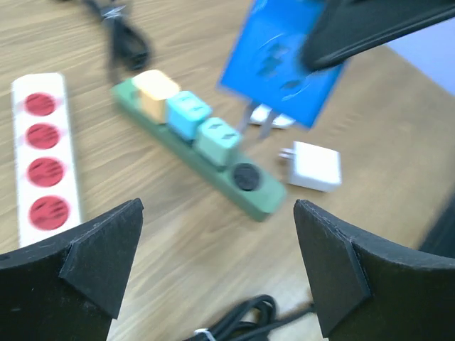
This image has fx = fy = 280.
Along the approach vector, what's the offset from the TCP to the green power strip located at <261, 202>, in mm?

91 millimetres

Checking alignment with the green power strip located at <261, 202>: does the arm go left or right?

right

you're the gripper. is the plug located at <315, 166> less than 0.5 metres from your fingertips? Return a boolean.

true

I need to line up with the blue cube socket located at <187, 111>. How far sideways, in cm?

left 3.7 centimetres

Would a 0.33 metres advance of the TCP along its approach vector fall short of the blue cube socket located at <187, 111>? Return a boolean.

false

